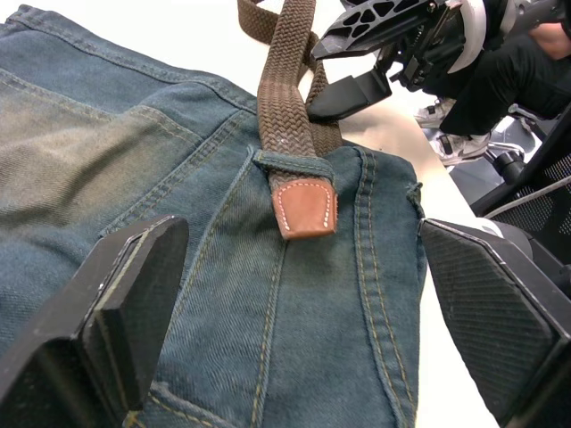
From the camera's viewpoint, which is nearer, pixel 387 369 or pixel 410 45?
pixel 387 369

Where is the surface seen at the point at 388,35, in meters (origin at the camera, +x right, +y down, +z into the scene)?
(0.059, -0.102, 0.199)

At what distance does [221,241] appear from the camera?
18.9 centimetres

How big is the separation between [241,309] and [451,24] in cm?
20.2

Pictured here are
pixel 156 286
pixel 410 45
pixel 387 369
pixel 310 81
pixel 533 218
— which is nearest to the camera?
pixel 156 286

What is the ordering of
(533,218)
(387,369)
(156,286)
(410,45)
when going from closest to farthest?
1. (156,286)
2. (387,369)
3. (410,45)
4. (533,218)

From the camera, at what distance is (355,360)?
0.160m

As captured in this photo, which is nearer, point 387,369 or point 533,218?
point 387,369

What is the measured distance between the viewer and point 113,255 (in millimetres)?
68

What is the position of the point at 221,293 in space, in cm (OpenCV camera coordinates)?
(-3.0, 3.8, 16.9)

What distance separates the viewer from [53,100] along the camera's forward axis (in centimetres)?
24.3

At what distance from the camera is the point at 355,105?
0.259 m

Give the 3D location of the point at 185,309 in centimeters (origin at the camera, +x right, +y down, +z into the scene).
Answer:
(-4.6, 4.4, 16.1)

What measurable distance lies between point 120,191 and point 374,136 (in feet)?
0.691

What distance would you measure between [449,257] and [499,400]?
0.102 ft

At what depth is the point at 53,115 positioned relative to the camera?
232 millimetres

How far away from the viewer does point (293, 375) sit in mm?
151

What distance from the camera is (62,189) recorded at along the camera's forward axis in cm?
18.7

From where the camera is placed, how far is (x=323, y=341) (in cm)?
16.3

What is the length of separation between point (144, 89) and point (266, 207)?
0.144 meters

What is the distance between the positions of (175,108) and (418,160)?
201 mm

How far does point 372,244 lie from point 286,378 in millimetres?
93

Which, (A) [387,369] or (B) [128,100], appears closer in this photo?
(A) [387,369]
